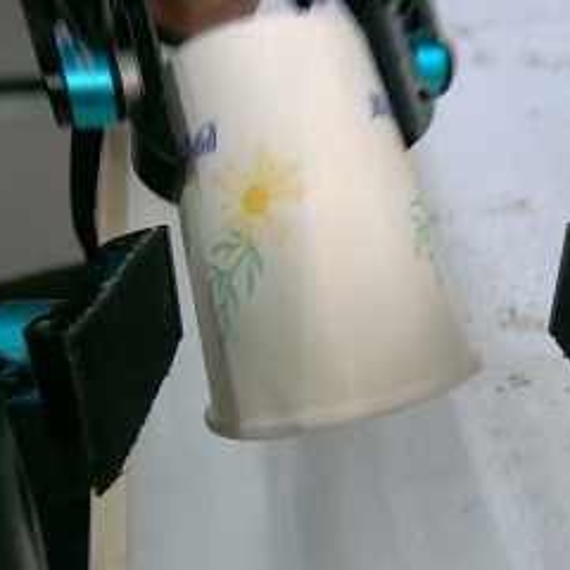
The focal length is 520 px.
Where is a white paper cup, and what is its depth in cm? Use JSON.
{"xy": [333, 331], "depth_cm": 9.3}
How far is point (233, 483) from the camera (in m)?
0.192
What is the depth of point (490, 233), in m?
0.268
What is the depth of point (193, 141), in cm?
10.3
